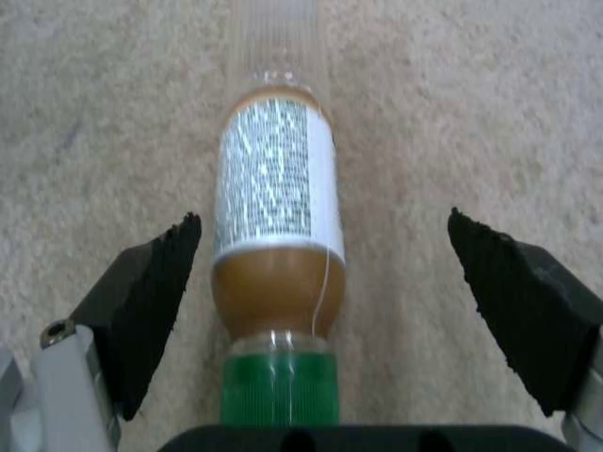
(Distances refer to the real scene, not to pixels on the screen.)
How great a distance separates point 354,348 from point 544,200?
0.353ft

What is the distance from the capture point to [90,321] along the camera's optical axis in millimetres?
70

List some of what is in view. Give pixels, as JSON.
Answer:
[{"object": "green-capped bottle", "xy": [279, 252]}]

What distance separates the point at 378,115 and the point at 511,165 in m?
0.069

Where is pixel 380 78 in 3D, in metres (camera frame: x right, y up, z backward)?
(0.044, 0.062, -0.174)

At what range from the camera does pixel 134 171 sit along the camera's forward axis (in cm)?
16.0

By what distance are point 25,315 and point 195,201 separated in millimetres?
82

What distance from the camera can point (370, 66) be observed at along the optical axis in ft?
0.580

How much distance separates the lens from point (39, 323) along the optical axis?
0.135 meters

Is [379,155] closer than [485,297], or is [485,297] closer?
[485,297]

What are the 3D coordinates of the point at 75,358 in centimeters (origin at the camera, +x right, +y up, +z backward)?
(-4.7, -2.1, -6.3)

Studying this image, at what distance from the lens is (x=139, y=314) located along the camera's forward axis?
8.1 centimetres

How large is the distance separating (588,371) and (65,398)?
0.373 ft

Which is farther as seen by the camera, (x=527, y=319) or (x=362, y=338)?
(x=362, y=338)

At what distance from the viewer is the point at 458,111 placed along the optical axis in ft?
0.544

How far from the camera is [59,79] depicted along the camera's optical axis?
18.0cm

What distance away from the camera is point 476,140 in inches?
6.28

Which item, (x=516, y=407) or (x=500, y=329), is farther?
(x=516, y=407)
